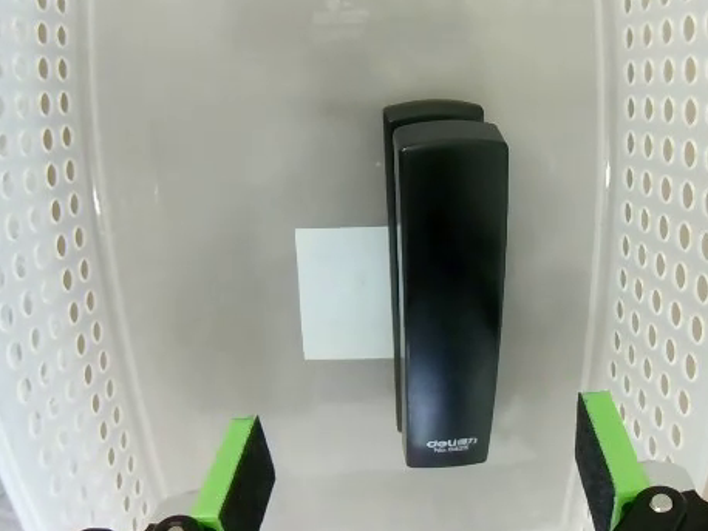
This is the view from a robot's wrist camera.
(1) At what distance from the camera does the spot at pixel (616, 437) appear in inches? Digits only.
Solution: 4.4
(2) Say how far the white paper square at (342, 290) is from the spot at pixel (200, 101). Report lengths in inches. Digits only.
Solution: 3.3
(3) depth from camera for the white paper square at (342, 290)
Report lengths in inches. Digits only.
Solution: 7.9
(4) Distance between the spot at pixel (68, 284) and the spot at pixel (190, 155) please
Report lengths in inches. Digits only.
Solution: 2.5
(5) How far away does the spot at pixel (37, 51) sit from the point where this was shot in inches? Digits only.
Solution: 6.0
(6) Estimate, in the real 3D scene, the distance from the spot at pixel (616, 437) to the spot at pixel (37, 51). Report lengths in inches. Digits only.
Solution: 7.7
